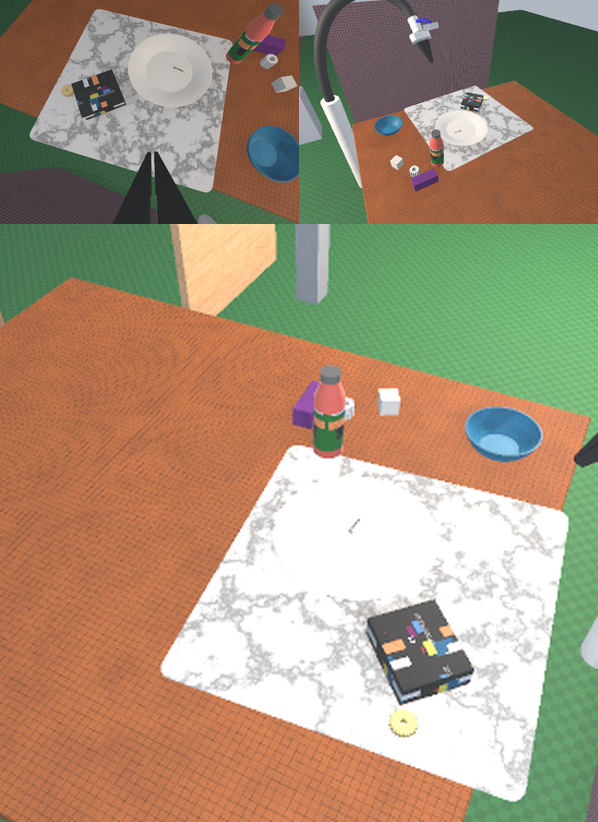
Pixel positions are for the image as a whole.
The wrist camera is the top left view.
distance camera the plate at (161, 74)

40.5 centimeters

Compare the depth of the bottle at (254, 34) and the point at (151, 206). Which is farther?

the point at (151, 206)

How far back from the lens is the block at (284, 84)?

37.6 centimeters

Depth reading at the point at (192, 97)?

37.3 centimeters

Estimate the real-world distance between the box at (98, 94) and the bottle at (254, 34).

38.0 centimeters

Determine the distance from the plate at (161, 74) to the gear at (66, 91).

25.5 centimeters

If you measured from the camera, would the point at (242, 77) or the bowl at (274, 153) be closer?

the bowl at (274, 153)

